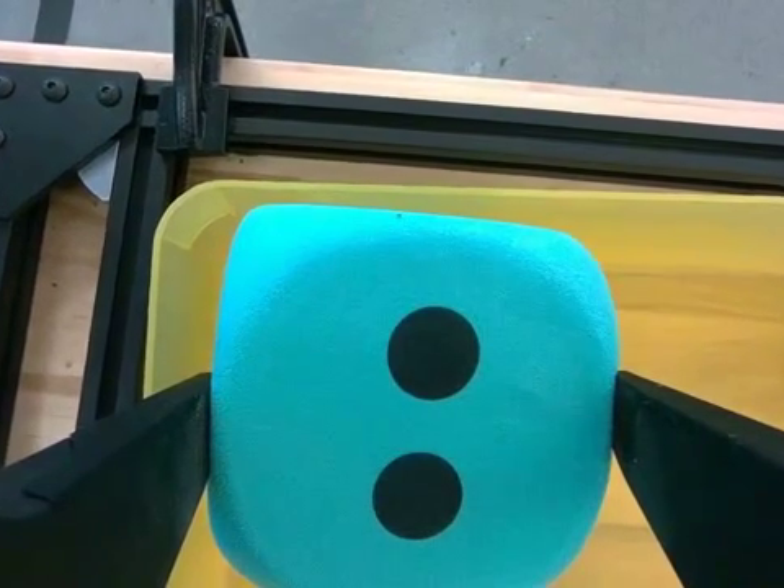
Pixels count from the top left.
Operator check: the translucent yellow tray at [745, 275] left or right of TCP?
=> Right.
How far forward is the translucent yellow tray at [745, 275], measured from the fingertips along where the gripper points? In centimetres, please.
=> Roughly 10.6 cm.
